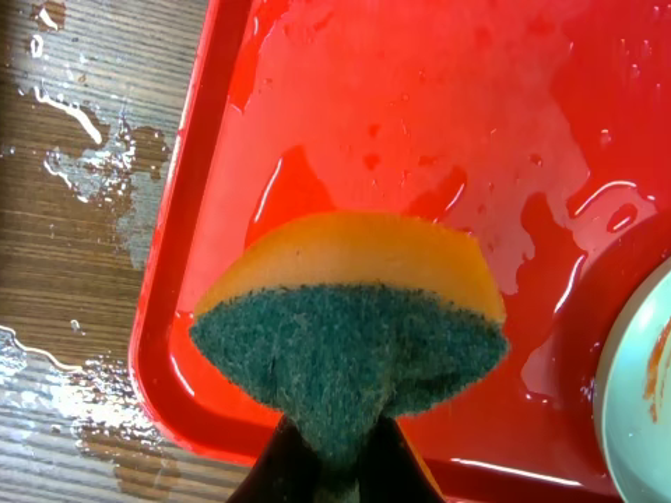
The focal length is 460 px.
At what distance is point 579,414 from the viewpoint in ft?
0.780

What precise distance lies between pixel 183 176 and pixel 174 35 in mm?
62

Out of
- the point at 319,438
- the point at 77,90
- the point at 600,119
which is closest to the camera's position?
the point at 319,438

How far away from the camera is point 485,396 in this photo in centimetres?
23.1

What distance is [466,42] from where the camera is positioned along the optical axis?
0.204 meters

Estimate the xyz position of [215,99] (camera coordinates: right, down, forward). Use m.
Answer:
(-0.050, -0.064, 0.192)

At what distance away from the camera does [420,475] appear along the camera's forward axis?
6.1cm

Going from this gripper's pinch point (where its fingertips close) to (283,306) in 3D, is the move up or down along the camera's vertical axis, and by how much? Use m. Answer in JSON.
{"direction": "up", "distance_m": 0.025}

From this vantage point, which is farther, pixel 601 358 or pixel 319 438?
pixel 601 358

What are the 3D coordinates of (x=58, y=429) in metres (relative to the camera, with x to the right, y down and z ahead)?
(-0.132, 0.085, 0.215)

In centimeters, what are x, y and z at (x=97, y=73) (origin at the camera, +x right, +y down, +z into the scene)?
(-10.1, -7.6, 19.3)

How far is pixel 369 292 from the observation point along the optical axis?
7.0 cm

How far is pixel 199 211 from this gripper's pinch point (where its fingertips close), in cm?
13.4

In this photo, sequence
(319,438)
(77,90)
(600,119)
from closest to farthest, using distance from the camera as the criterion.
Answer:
(319,438)
(77,90)
(600,119)

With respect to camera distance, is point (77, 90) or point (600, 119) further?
point (600, 119)

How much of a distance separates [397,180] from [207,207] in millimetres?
87

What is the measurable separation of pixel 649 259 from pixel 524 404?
0.098 m

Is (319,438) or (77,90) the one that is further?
(77,90)

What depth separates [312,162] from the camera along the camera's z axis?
0.674 feet

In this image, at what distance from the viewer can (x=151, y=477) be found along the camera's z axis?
22.4 cm

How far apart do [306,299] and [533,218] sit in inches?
7.12

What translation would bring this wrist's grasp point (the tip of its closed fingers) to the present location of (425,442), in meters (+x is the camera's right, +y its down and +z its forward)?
(0.046, 0.064, 0.137)

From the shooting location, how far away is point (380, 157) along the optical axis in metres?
0.208

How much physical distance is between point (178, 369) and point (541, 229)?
18.7 centimetres

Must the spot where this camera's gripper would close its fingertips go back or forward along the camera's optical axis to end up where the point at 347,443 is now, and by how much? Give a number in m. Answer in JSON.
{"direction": "back", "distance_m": 0.024}

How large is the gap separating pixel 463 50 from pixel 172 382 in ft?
0.664

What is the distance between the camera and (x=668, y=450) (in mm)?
245
